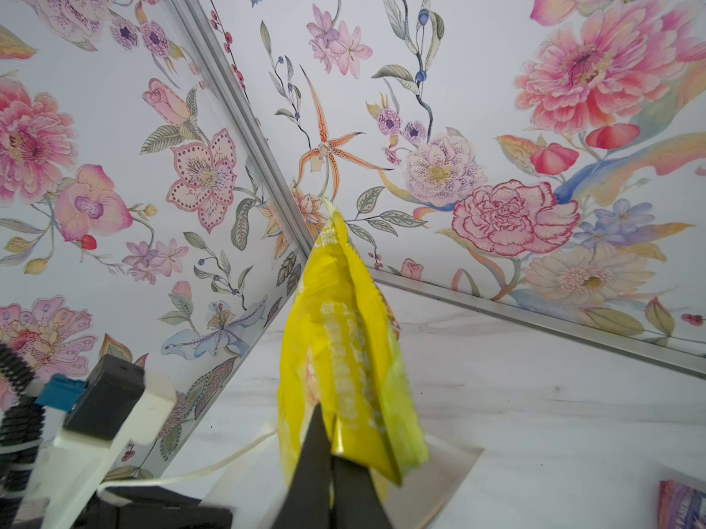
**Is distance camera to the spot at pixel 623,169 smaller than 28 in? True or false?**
True

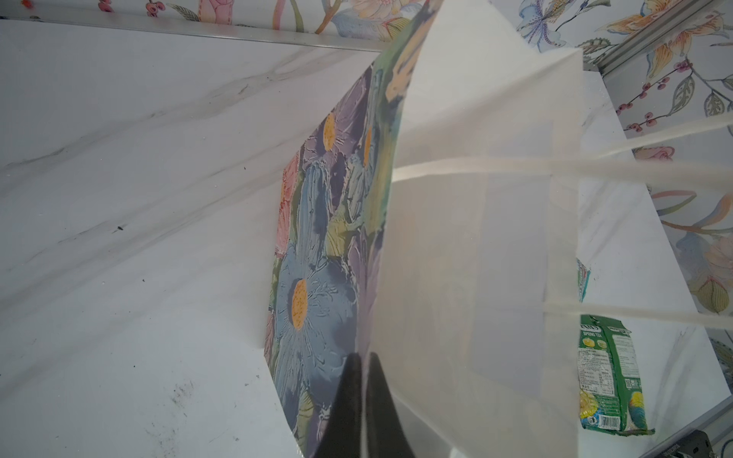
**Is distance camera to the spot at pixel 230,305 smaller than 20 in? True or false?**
True

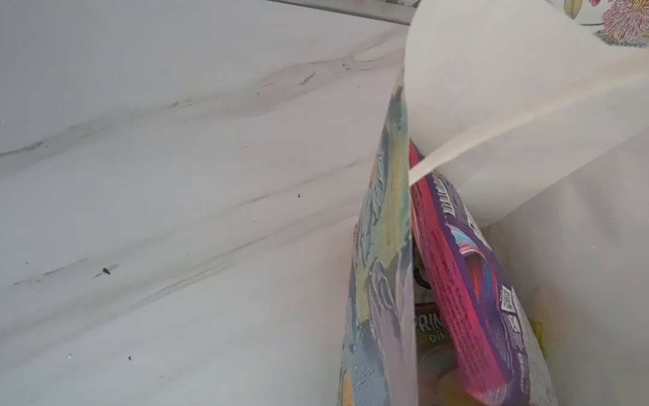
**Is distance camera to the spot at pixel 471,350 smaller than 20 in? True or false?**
True

